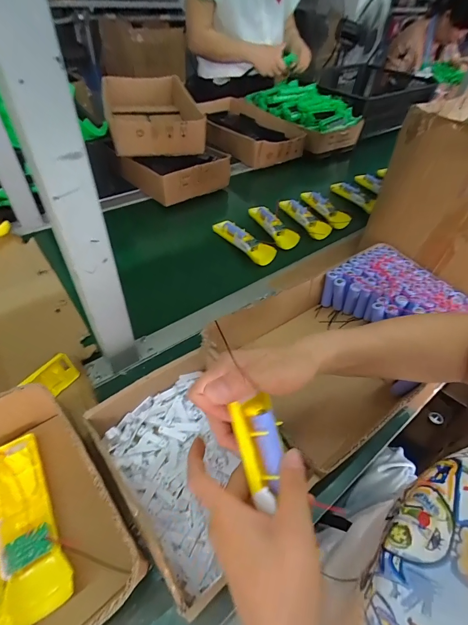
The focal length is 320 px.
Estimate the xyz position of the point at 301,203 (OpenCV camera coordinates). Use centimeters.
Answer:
(16.3, -26.2, 78.0)

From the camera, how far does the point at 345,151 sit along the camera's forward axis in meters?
0.985

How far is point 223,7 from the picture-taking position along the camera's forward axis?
92.4 centimetres

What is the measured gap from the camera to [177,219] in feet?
2.470

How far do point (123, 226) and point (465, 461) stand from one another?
2.264 ft

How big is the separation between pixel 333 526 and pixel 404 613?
0.901ft

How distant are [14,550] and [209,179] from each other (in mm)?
741

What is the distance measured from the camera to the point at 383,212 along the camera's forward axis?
0.580 metres

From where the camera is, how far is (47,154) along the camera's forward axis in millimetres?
251

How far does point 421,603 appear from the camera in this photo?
0.185 metres

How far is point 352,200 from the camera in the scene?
32.56 inches

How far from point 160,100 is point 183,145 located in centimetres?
30.4

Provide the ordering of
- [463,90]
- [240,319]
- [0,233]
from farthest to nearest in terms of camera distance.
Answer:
[463,90] > [0,233] > [240,319]

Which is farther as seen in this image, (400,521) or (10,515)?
(10,515)

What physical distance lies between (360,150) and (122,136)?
0.709 metres

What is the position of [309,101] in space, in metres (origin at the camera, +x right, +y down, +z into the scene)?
(0.214, -0.599, 0.916)

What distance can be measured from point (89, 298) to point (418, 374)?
0.378 m

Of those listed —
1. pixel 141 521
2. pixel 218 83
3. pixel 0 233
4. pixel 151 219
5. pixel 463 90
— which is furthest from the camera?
pixel 463 90

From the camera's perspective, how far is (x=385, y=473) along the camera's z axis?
541 mm

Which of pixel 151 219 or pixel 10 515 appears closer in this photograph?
pixel 10 515

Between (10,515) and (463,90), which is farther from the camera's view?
(463,90)

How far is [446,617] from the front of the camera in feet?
0.572

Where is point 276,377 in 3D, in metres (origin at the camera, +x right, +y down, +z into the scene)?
(0.035, 0.053, 0.263)
